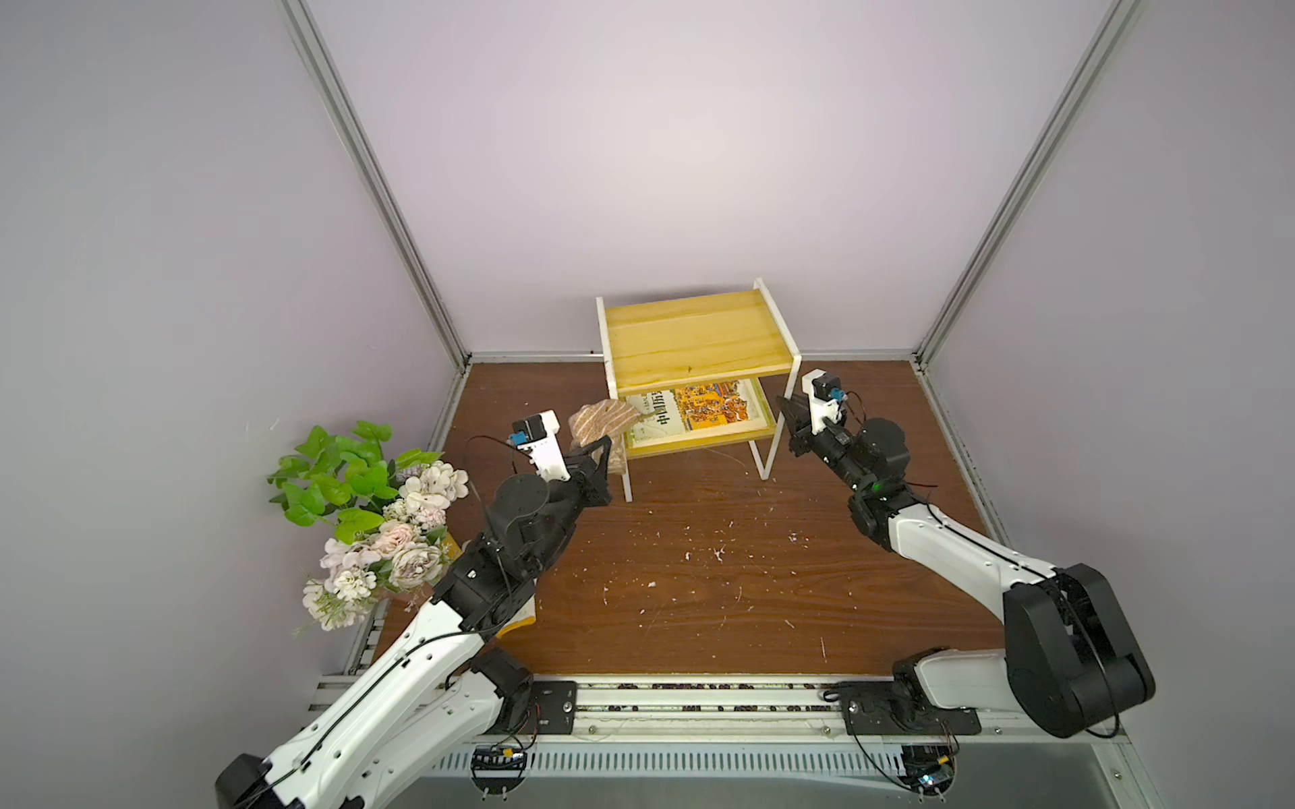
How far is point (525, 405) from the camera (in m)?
1.157
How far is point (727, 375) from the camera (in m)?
0.754
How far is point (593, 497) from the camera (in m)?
0.626
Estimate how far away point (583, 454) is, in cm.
63.9
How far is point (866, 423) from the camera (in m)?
0.656
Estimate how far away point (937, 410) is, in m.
1.165
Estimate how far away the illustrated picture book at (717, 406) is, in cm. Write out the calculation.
True span ≈ 14.8 cm
Edges: (678, 410), (756, 403)
Apparent span = √((756 - 678)² + (410 - 403)²) = 78 px
Focal length ≈ 490 px
Distance = focal length · true span / apparent span = 490 · 14.8 / 78 = 93.0 cm
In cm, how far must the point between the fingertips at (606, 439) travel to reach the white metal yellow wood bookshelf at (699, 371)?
17.7
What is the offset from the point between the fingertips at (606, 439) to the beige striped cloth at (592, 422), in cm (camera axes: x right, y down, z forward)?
-1.5, -2.6, -2.7
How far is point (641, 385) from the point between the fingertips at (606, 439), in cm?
9.8
